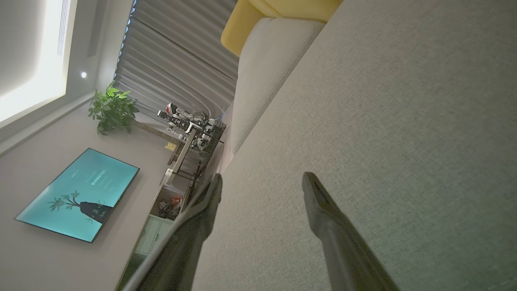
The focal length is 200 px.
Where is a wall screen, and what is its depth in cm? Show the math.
Location: (78, 194)
Endpoints: (52, 231), (106, 154)
Size in the image = √((106 − 52)² + (231 − 154)²) = 94 px
Actual size ≈ 108.1 cm
Distance = focal length × actual size / size in the image = 200 × 108.1 / 94 = 230.0 cm
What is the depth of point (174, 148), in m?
3.144
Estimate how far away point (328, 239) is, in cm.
7.4
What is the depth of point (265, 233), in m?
0.255
